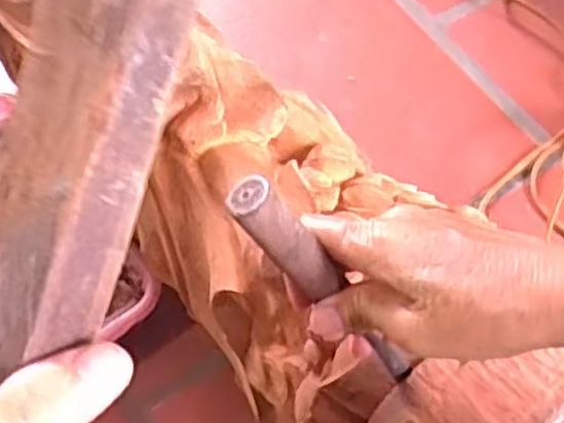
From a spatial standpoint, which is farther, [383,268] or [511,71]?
[511,71]

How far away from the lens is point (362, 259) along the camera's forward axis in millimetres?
330

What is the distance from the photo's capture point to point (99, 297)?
23.5 cm

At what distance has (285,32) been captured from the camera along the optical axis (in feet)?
3.081

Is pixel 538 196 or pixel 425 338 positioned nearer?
pixel 425 338

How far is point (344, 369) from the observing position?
0.445 meters

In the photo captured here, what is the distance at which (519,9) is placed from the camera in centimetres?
92.6

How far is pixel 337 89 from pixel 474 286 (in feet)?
2.030

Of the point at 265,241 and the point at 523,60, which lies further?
the point at 523,60

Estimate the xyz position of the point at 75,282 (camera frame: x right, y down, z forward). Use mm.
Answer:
(-61, 21, 228)

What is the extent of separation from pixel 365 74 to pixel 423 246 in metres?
0.613

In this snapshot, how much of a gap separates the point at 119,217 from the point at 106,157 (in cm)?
1.9

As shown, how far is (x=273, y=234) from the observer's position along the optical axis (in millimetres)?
320

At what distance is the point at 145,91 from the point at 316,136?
36.7 cm

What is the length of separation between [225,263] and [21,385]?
12.10 inches

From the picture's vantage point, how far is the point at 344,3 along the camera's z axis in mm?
971

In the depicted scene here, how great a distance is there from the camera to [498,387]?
16.35 inches

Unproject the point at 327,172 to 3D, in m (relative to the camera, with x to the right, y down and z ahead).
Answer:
(0.032, -0.027, 0.541)

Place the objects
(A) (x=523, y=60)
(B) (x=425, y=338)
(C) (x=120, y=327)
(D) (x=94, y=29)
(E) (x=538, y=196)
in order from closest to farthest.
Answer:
(D) (x=94, y=29)
(B) (x=425, y=338)
(C) (x=120, y=327)
(E) (x=538, y=196)
(A) (x=523, y=60)

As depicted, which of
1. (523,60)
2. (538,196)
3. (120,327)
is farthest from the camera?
(523,60)

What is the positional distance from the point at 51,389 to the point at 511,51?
0.805 metres

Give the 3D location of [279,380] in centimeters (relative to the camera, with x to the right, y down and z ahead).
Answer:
(-0.1, 11.0, 50.5)

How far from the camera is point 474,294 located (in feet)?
0.997
